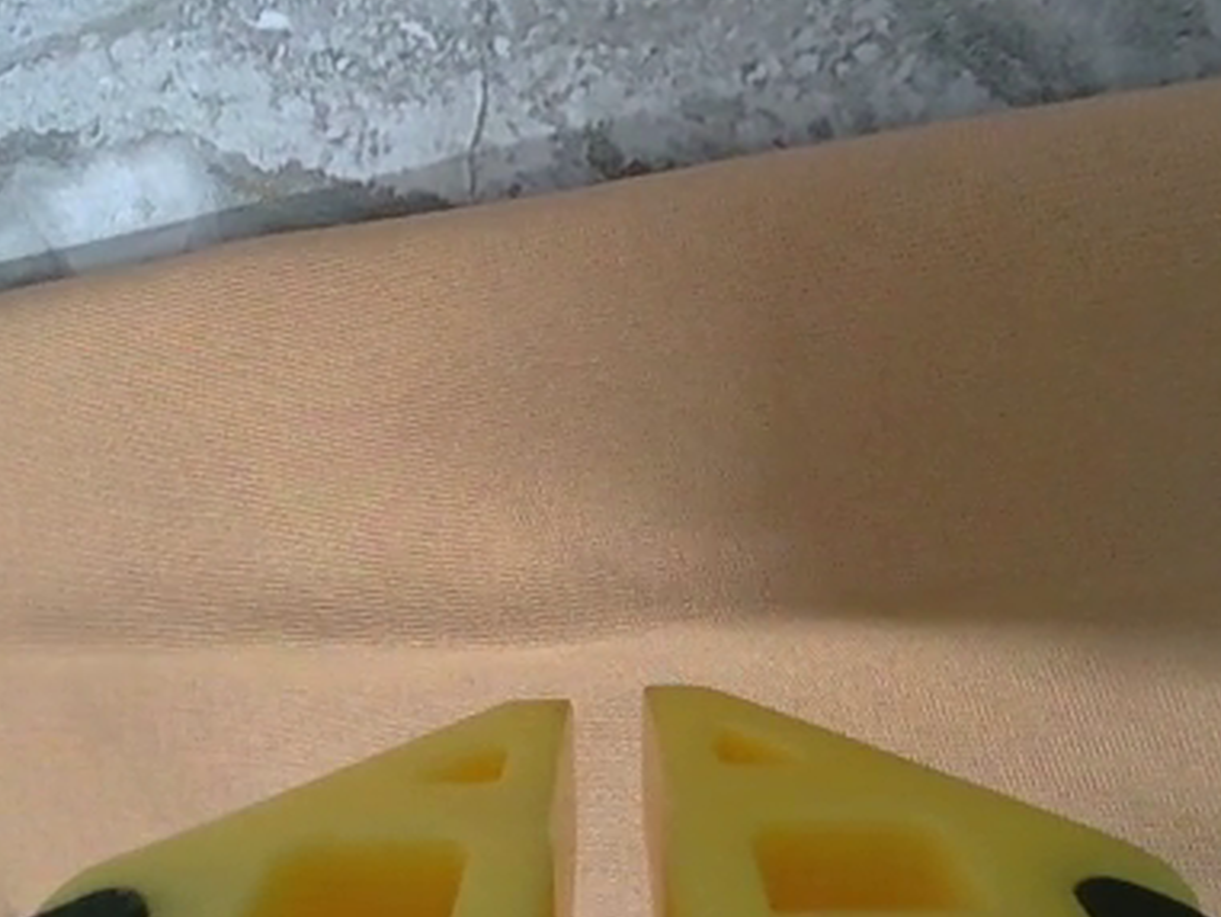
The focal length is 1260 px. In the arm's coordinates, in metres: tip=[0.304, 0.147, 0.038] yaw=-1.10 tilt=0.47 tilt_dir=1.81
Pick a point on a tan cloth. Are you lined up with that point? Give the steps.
Tan cloth: pixel (1136, 460)
Spot straight below the gripper: (712, 600)
Error right in the image ≈ 0.033 m
Error up in the image ≈ 0.020 m
Image right, in the arm's axes = (cos(yaw), sin(yaw)) = (cos(-1.10), sin(-1.10)) = (0.454, -0.891)
Image up, in the arm's axes = (-sin(yaw), cos(yaw)) = (0.891, 0.454)
Move = error right × image right + error up × image up = 0.033 × (0.454, -0.891) + 0.020 × (0.891, 0.454) = (0.033, -0.020) m
New position = tip + move = (0.304, 0.147) + (0.033, -0.020) = (0.337, 0.127) m
Length of the move = √(0.033² + (-0.020)²) = 0.039 m
Lined up (within 0.02 m)? 0.039 ≥ 0.02, so no
